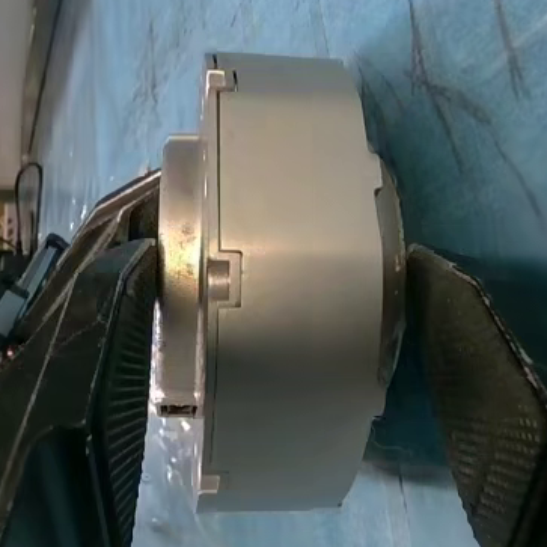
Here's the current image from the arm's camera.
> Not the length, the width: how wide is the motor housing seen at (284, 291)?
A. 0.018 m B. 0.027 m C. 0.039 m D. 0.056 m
C.
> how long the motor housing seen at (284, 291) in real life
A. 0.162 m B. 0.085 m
B.
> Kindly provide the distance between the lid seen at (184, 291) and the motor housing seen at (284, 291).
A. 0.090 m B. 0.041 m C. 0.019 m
C.
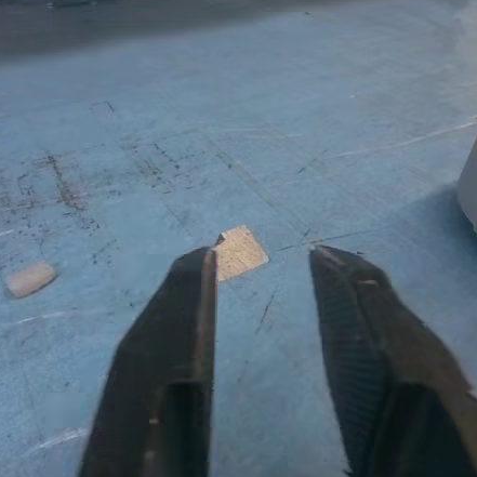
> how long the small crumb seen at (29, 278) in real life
0.019 m
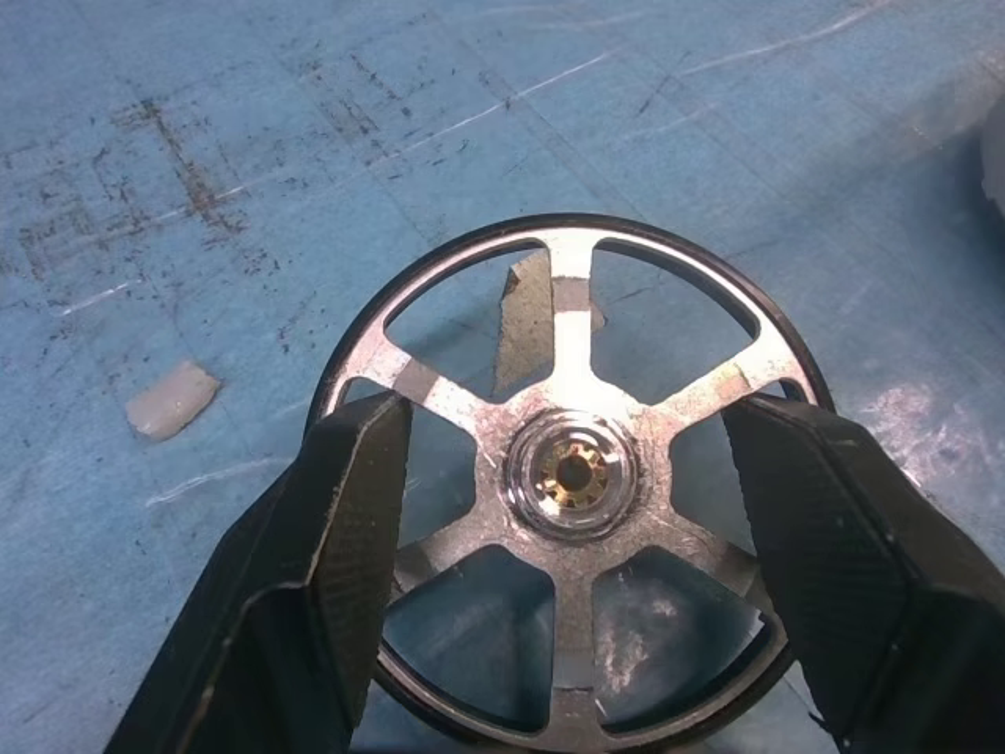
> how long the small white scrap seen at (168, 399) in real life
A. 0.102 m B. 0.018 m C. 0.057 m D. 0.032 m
B.
